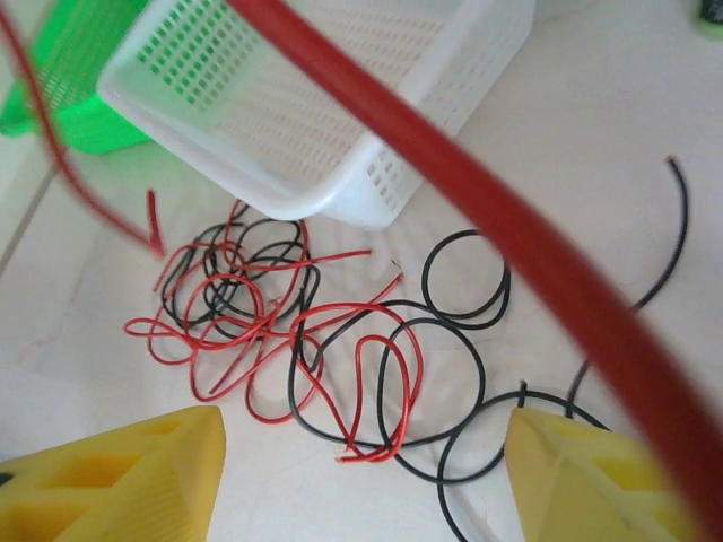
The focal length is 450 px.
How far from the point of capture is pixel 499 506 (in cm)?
22.0

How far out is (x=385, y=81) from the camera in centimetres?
36.6

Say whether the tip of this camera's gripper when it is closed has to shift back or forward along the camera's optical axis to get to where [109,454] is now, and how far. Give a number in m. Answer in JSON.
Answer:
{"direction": "back", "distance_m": 0.021}

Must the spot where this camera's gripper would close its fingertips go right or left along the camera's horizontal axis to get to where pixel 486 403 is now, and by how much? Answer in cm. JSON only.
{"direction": "right", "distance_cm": 6.7}

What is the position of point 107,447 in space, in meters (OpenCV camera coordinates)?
(-0.042, 0.029, 0.073)

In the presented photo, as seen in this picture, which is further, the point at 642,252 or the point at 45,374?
the point at 45,374

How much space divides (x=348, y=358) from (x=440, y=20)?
0.284 m

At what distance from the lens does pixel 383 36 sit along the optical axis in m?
0.392

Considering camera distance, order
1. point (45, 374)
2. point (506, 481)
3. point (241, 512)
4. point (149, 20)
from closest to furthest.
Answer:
point (506, 481) → point (241, 512) → point (149, 20) → point (45, 374)

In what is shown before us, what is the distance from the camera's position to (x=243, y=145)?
1.406 ft

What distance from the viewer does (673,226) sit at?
23.1cm

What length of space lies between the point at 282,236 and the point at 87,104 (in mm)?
250

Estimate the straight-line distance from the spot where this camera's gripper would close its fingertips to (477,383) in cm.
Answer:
17.0

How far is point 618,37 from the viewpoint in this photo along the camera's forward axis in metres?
0.289

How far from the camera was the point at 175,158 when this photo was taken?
492 mm

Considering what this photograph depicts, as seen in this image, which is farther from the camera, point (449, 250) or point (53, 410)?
point (53, 410)

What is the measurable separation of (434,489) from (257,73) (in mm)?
425

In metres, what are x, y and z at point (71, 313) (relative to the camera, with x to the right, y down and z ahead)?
(-0.310, 0.046, 0.474)

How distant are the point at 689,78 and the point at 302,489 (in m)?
0.337

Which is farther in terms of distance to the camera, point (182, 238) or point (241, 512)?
point (182, 238)

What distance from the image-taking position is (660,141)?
0.822 feet

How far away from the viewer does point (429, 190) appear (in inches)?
12.32

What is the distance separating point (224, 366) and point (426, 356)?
6.43 inches

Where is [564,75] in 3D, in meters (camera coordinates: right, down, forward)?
(0.138, -0.133, 0.297)

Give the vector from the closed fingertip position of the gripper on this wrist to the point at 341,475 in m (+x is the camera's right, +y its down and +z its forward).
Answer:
(-0.012, 0.089, 0.170)

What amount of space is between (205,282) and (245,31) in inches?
11.26

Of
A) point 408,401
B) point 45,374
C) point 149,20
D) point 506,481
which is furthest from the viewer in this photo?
point 45,374
